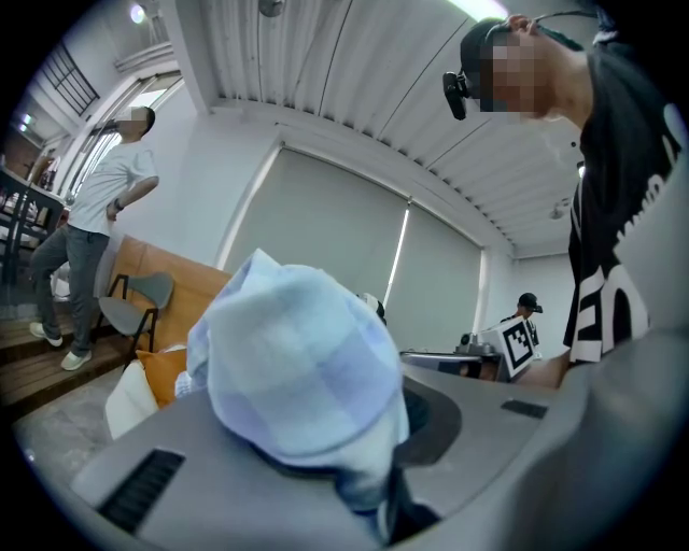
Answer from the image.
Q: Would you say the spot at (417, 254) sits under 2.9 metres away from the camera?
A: Yep.
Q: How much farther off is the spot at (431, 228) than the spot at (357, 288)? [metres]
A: 0.31
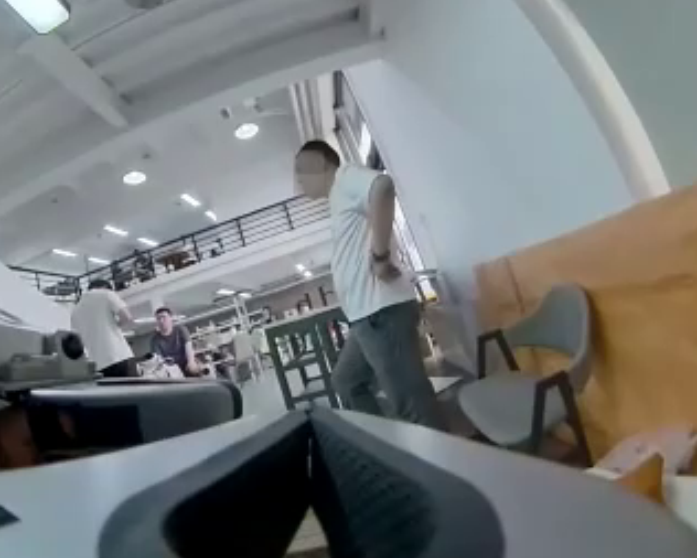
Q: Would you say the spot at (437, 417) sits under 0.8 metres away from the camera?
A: Nope.
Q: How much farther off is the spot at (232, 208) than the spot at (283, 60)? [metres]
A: 2.15
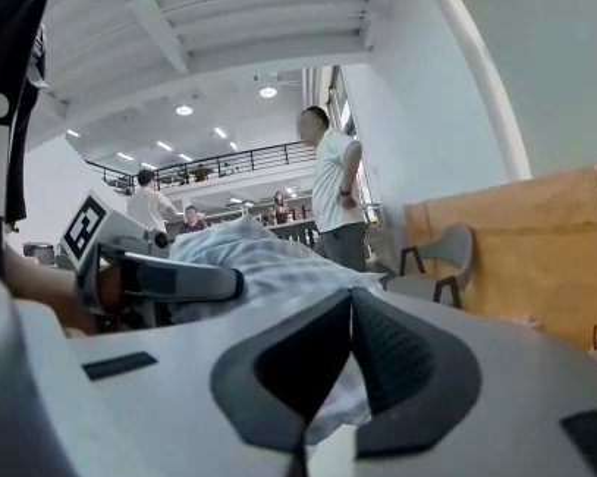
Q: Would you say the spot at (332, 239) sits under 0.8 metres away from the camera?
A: Nope.
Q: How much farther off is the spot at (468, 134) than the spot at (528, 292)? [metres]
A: 0.16
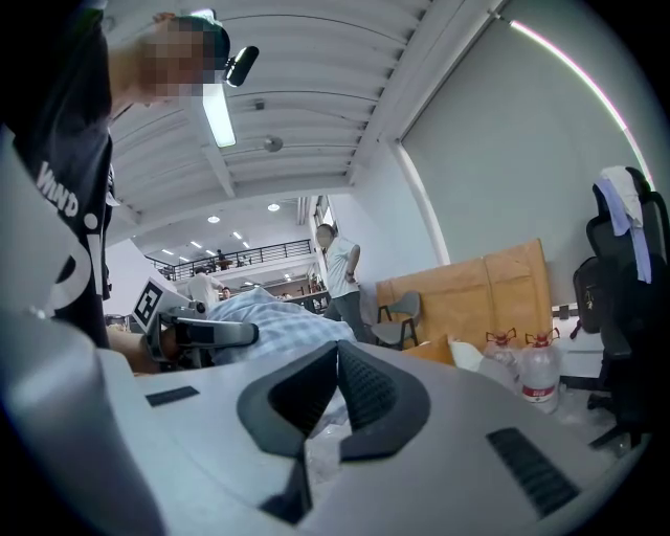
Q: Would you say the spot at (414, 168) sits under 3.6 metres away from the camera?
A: Yep.
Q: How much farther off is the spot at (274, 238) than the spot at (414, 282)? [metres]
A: 2.48
